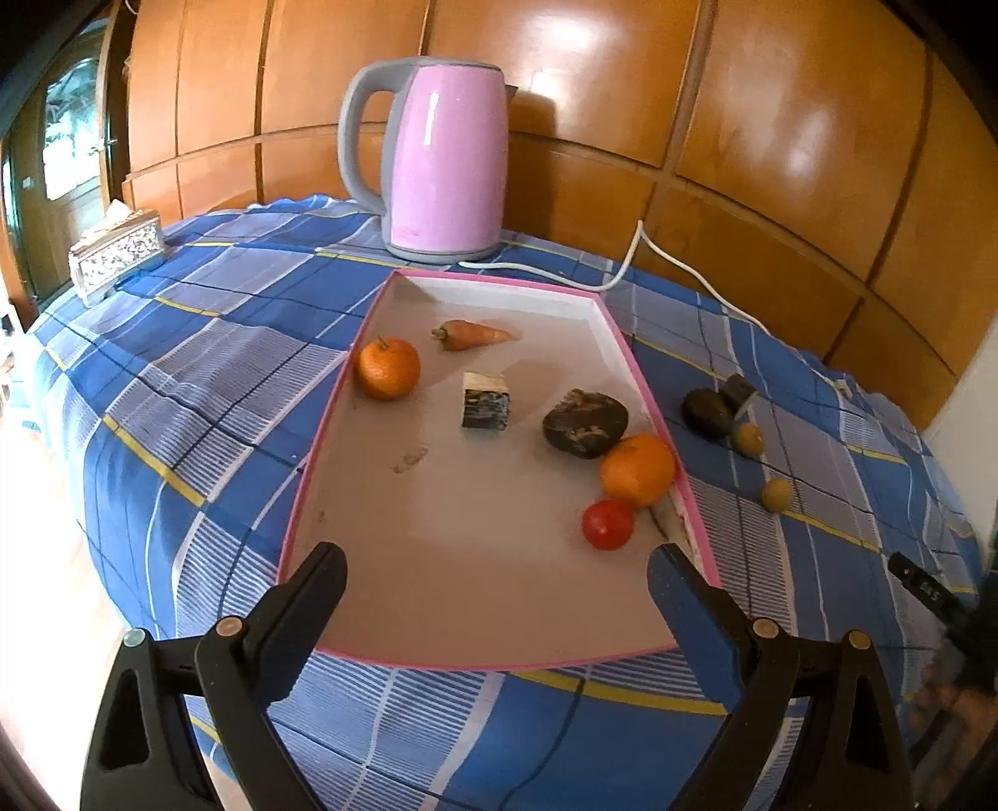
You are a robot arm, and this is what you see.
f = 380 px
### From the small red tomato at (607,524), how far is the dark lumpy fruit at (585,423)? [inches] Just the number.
2.1

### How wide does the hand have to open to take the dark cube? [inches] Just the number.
1.0

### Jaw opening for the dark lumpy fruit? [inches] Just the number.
1.6

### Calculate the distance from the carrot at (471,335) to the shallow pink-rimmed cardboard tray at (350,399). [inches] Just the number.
4.0

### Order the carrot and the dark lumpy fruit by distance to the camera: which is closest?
dark lumpy fruit

